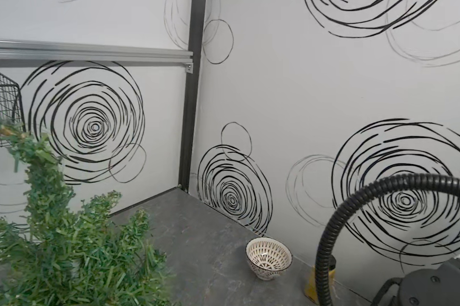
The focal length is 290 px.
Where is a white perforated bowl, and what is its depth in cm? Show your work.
Position in the image: (267, 254)
Edge pixels: (251, 241), (282, 272)
Apparent span = √((282 − 251)² + (272 − 241)²) = 44 px
True span ≈ 10.4 cm
Distance = focal length × true span / apparent span = 290 × 10.4 / 44 = 68.5 cm
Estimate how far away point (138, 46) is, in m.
0.75
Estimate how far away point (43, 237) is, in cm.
18.6
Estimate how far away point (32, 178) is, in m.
0.17
